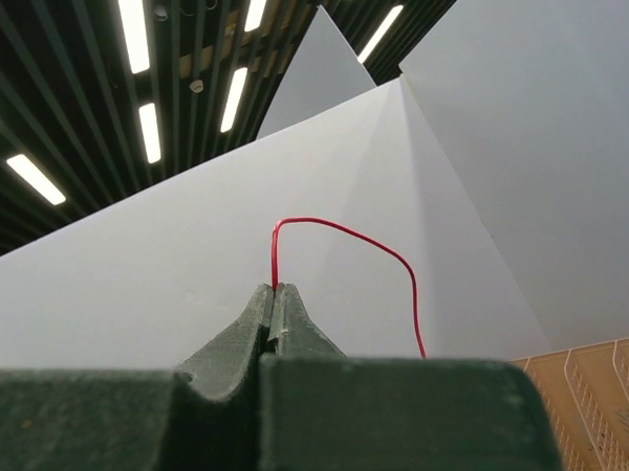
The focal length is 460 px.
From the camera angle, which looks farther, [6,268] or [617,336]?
[617,336]

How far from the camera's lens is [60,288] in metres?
0.806

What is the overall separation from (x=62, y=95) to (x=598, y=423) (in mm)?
2946

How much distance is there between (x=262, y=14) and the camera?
3.009m

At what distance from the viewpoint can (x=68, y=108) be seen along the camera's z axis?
2.774m

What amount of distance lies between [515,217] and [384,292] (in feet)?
1.064

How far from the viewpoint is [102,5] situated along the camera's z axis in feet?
7.245

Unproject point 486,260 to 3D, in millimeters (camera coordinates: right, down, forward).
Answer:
(396, 57, 1057)

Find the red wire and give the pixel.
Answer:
(356, 234)

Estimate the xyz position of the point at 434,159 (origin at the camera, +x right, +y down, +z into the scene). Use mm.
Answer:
(276, -175, 1060)

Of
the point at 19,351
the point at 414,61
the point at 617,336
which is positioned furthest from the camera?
the point at 414,61

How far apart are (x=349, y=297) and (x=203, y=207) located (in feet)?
1.152

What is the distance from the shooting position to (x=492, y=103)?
902mm

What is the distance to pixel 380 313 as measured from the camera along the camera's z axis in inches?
38.01

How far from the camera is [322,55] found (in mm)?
1307

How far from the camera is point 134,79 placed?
2.768 metres

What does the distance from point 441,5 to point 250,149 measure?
3881 millimetres

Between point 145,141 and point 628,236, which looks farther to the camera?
point 145,141
